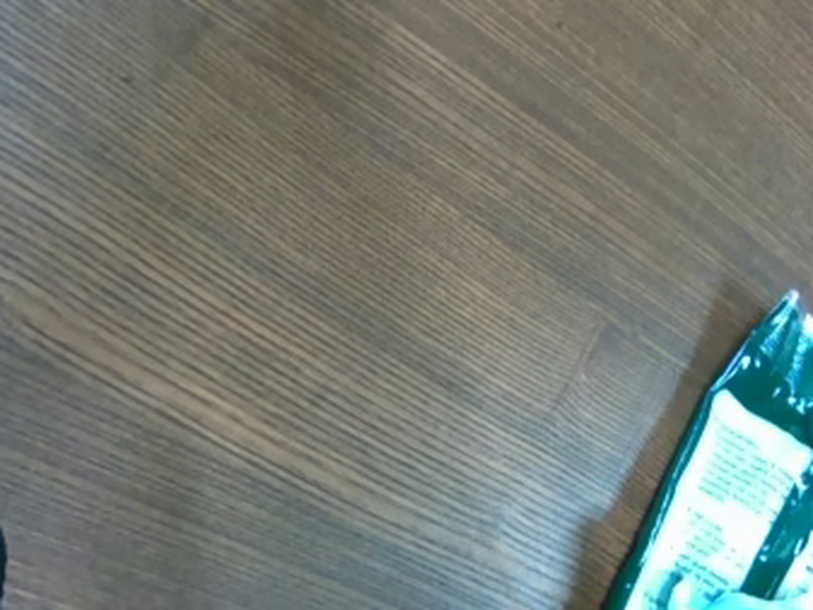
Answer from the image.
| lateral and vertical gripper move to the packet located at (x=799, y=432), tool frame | Right by 139 millimetres / down by 128 millimetres |
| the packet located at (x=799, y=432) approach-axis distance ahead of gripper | 175 millimetres |
